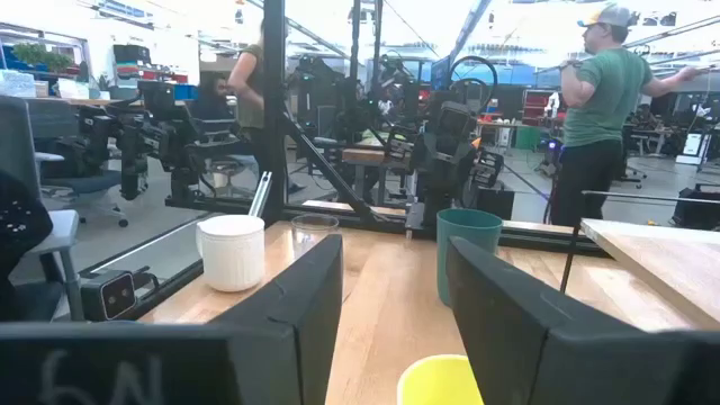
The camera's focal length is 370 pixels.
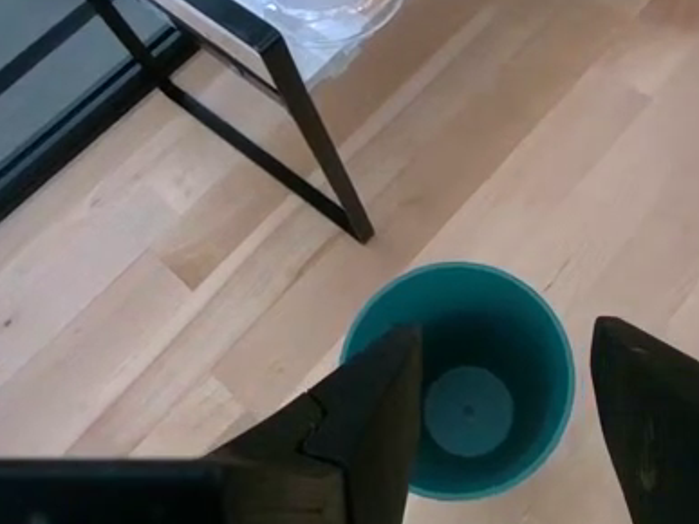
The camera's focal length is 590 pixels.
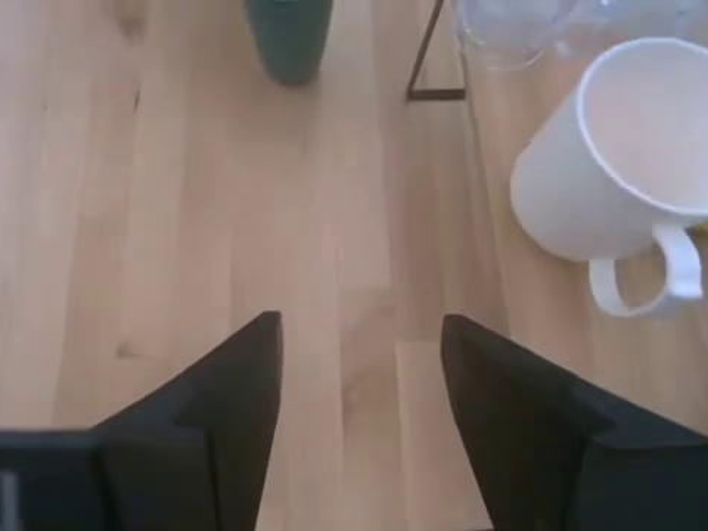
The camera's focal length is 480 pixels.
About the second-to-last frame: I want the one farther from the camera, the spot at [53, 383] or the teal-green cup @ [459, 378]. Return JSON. {"value": "spot at [53, 383]"}
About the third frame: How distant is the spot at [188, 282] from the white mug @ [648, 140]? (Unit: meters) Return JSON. {"value_m": 0.34}
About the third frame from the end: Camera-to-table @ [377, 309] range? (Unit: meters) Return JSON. {"value_m": 0.49}
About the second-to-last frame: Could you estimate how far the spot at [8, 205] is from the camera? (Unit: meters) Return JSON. {"value_m": 0.43}
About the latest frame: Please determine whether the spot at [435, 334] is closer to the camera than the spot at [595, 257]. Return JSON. {"value": false}
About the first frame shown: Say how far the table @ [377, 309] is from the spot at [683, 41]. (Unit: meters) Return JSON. {"value_m": 5.56}
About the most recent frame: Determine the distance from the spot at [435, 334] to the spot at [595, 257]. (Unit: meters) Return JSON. {"value_m": 0.18}
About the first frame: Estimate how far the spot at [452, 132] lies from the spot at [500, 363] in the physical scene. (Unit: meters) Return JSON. {"value_m": 0.56}
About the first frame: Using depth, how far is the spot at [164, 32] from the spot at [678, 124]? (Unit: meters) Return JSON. {"value_m": 6.17}
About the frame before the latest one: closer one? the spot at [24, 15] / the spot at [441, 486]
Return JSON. {"value": "spot at [441, 486]"}
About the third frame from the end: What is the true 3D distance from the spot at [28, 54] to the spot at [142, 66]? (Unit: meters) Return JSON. {"value_m": 0.99}
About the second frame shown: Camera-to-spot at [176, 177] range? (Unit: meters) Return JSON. {"value_m": 0.42}
